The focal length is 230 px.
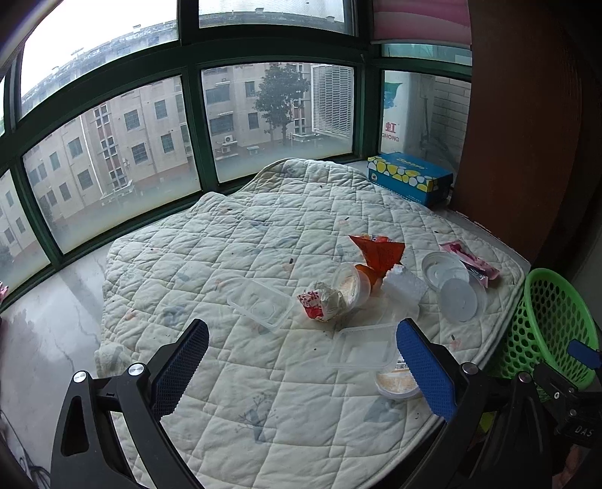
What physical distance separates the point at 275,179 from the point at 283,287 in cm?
41.4

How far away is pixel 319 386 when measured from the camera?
0.794 ft

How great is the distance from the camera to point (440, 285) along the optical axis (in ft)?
1.109

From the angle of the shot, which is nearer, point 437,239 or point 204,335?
point 204,335

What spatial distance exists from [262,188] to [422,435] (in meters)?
0.669

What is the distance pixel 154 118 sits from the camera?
456 mm

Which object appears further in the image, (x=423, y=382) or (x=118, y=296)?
(x=118, y=296)

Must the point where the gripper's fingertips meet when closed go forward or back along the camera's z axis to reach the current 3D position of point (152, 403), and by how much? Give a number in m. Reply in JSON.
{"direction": "back", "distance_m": 0.076}

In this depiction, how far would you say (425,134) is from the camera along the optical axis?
0.948 meters

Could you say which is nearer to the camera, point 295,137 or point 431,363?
point 431,363

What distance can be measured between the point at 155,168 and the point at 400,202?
2.265 feet

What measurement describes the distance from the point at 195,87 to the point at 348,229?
546mm

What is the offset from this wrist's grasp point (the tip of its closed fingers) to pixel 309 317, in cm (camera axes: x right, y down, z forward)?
(1.2, 4.8, 17.5)

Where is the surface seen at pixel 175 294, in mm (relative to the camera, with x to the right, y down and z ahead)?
(-219, 67, 360)

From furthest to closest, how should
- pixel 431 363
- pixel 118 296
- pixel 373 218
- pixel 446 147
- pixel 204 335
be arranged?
1. pixel 446 147
2. pixel 373 218
3. pixel 118 296
4. pixel 204 335
5. pixel 431 363

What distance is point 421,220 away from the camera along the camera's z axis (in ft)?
1.623

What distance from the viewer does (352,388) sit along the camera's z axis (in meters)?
0.236

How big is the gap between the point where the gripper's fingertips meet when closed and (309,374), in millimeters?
166

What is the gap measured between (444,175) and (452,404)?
647 mm

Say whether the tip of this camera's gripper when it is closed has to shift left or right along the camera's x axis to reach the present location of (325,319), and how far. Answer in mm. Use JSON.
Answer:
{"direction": "right", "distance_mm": 32}

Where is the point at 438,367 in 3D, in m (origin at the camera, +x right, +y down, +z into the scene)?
(0.051, 0.041, 0.067)

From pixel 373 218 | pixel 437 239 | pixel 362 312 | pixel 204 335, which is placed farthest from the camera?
pixel 373 218

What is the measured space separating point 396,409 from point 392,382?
42 mm

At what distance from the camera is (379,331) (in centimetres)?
29.4

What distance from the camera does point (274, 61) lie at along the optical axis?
0.512 m

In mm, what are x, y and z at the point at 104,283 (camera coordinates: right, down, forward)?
(-433, 59, 373)

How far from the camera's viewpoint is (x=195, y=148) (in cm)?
55.6
